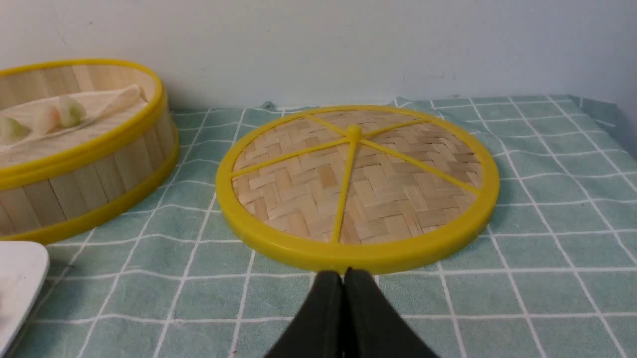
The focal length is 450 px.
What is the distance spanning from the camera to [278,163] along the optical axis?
408 mm

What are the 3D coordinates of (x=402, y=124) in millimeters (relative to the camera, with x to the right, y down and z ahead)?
(76, -64, 457)

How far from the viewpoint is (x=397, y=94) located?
56.6 cm

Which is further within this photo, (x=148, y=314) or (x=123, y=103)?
(x=123, y=103)

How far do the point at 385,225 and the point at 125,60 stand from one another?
0.374 meters

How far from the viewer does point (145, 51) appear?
53.5 cm

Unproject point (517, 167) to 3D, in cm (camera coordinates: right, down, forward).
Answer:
(17.8, -1.9, 42.6)

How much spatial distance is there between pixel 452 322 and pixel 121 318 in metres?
0.217

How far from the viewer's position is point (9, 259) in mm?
332

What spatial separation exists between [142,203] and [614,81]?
21.91 inches

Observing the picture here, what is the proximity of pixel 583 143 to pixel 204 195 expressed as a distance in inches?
14.92

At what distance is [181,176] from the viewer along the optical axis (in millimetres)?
440

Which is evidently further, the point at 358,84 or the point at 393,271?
the point at 358,84

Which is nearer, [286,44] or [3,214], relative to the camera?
[3,214]

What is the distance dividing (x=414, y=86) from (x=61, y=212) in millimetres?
403

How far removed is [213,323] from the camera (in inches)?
11.73

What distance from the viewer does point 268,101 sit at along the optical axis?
572mm

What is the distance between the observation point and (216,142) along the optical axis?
49.9 centimetres

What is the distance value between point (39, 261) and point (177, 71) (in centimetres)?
30.2

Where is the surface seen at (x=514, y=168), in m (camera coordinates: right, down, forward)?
(0.175, -0.018, 0.426)

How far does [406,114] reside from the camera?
0.484 m
